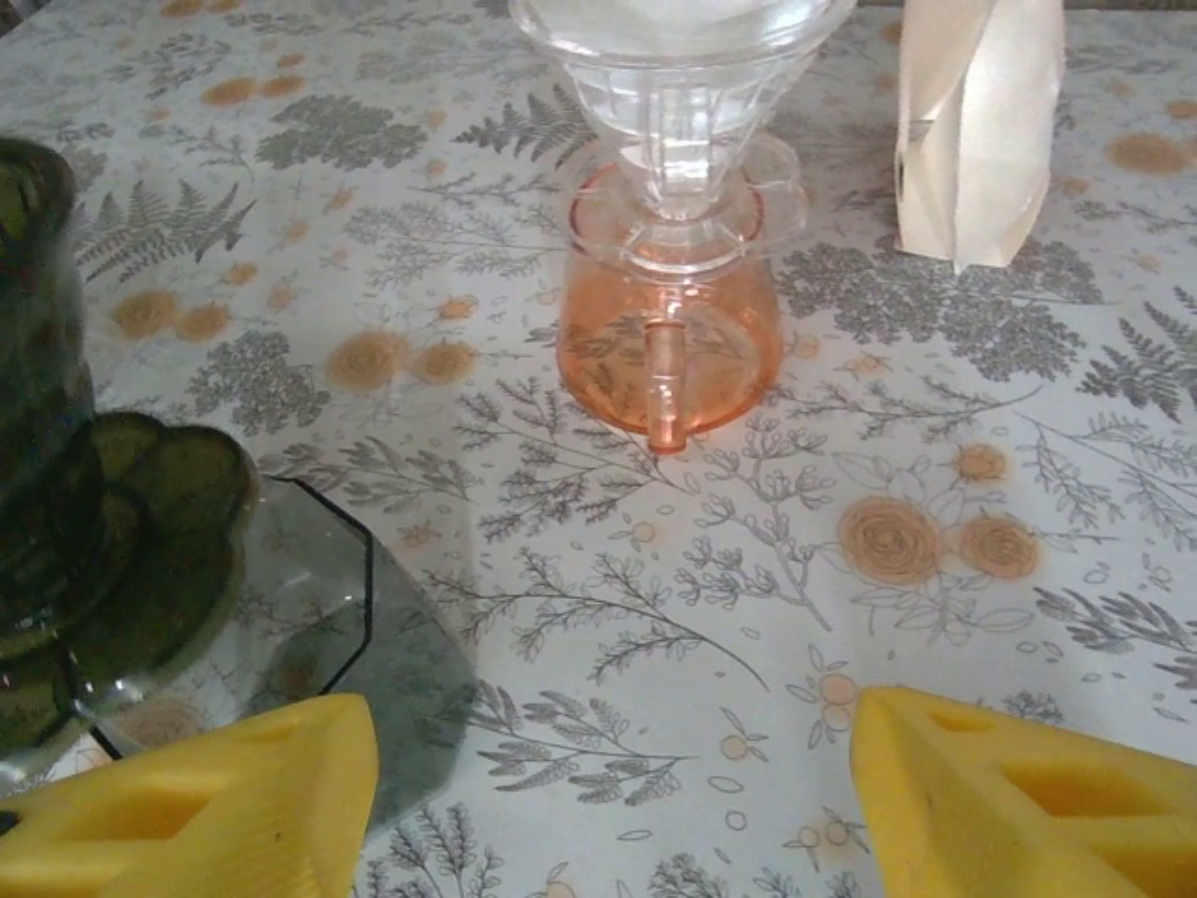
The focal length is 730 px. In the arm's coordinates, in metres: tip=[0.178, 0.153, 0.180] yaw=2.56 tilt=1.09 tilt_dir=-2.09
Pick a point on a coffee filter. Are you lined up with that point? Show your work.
Coffee filter: pixel (973, 113)
Spot straight below the gripper: (670, 882)
Offset right in the picture ≈ 0.161 m
Offset up in the picture ≈ 0.289 m
Picture right, in the arm's axes = (cos(yaw), sin(yaw)) = (cos(2.56), sin(2.56)) = (-0.836, 0.549)
Picture up, in the arm's axes = (-sin(yaw), cos(yaw)) = (-0.549, -0.836)
Move = offset right × picture right + offset up × picture up = 0.161 × (-0.836, 0.549) + 0.289 × (-0.549, -0.836) = (-0.293, -0.153) m
Target = tip + move = (0.178, 0.153) + (-0.293, -0.153) = (-0.115, 0.000) m
Length of the move = √((-0.293)² + (-0.153)²) = 0.331 m
Lined up (within 0.02 m)? 0.331 ≥ 0.02, so no
